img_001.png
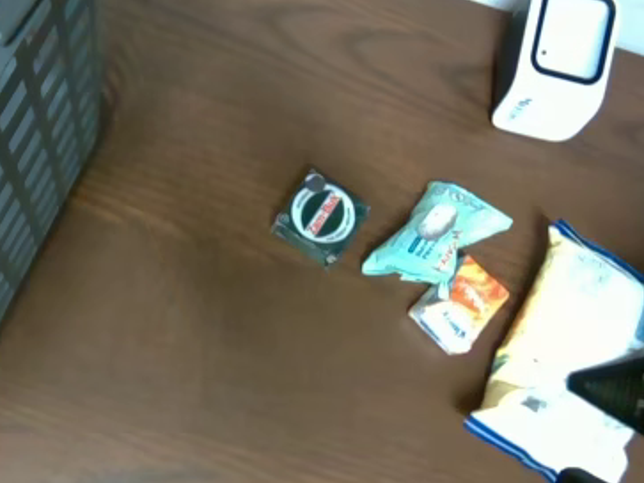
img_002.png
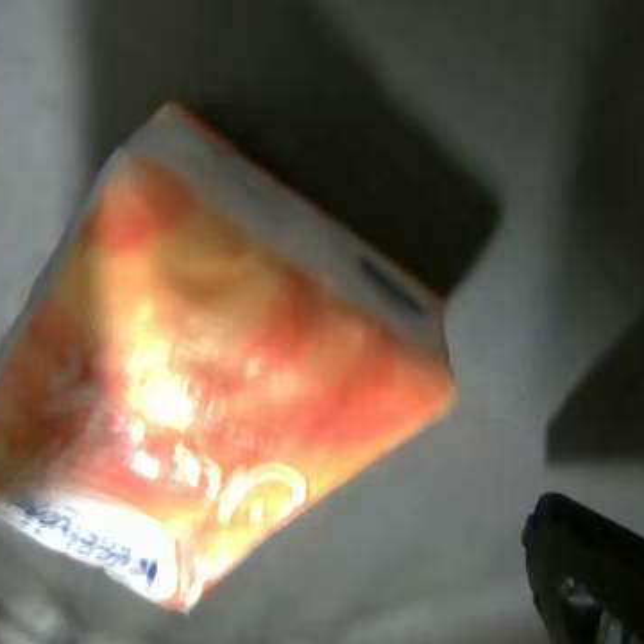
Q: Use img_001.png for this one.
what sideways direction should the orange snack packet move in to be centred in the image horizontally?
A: Left.
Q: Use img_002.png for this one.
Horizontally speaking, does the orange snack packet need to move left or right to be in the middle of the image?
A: Right.
